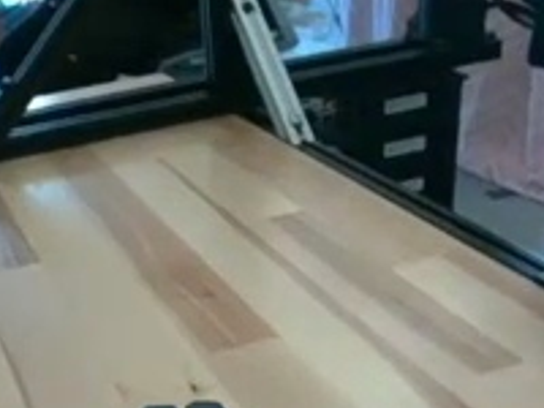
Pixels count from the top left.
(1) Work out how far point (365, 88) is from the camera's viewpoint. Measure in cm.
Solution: 87.4 centimetres
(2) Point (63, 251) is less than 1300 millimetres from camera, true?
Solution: Yes
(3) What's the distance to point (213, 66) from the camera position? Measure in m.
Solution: 0.791 metres
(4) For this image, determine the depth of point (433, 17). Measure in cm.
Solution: 88.9 centimetres
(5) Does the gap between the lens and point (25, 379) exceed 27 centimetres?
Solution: Yes
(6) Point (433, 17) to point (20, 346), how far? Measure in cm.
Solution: 57.6 centimetres
